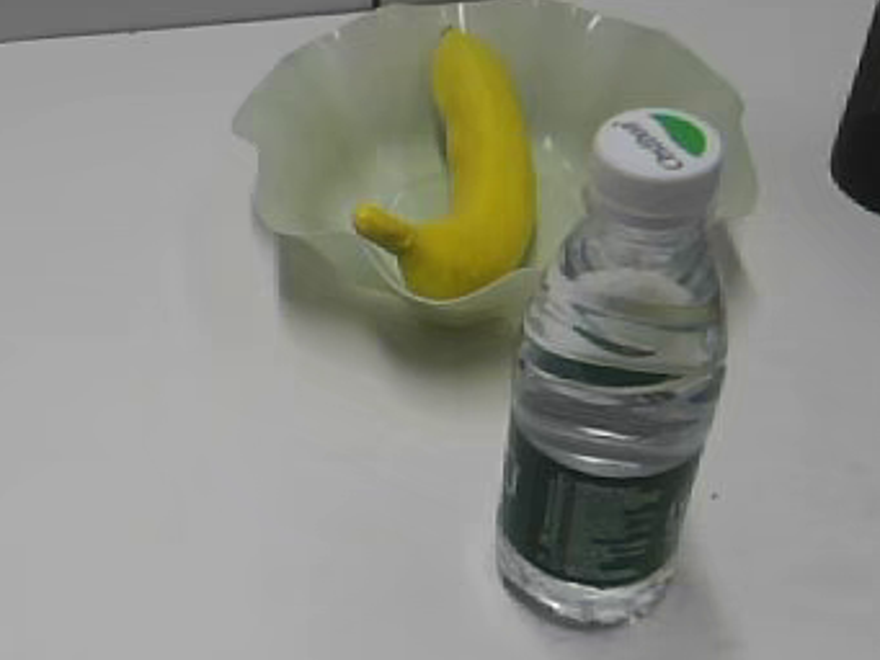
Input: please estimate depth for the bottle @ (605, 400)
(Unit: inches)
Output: 13.4
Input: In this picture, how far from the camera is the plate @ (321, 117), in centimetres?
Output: 57.1
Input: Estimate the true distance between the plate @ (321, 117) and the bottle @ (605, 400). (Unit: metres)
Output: 0.277
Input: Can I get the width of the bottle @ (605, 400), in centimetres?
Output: 5.7
